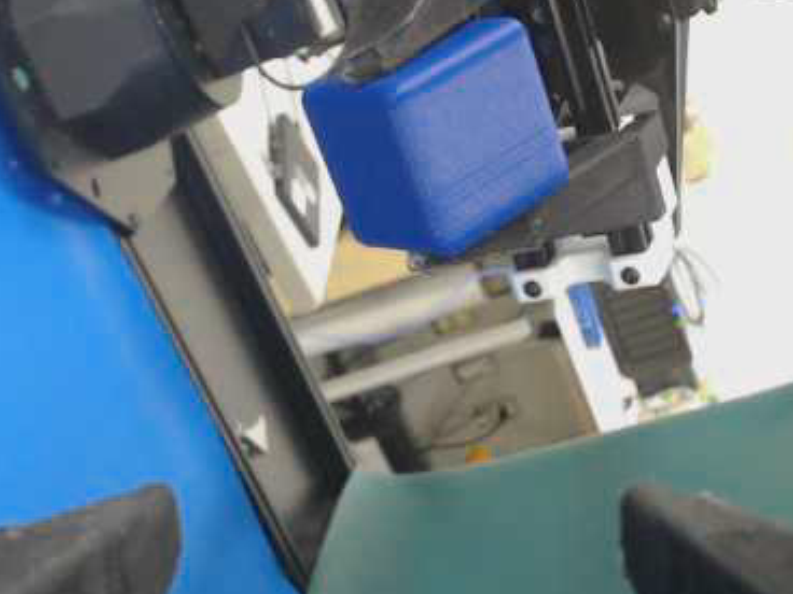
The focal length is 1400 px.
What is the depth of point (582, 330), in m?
2.573
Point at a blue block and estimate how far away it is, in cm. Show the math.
Pixel: (442, 147)
Opposite edges: (337, 186), (549, 106)
Span in pixels = √((549 - 337)² + (186 - 106)²) = 227 px
Real span ≈ 5.0 cm
Distance from the camera = focal length · real span / span in pixels = 1400 · 5.0 / 227 = 30.8 cm
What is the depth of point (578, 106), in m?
0.364
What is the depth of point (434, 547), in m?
0.930
